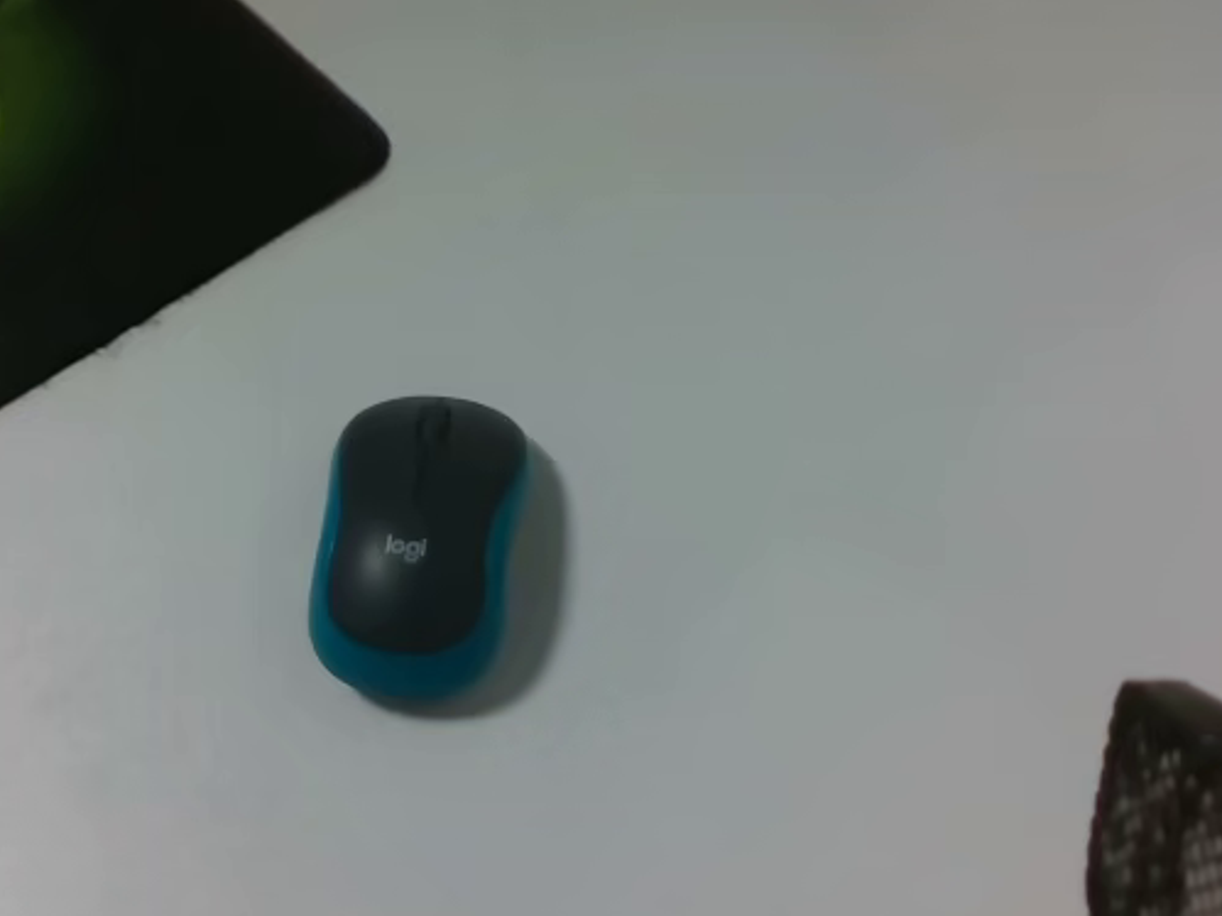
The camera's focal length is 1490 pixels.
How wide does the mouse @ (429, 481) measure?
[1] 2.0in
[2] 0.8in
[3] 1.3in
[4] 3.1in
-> [1] 2.0in
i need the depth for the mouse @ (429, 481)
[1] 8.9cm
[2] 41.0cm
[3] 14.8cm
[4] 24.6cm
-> [2] 41.0cm
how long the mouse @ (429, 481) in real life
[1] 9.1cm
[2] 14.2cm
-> [1] 9.1cm
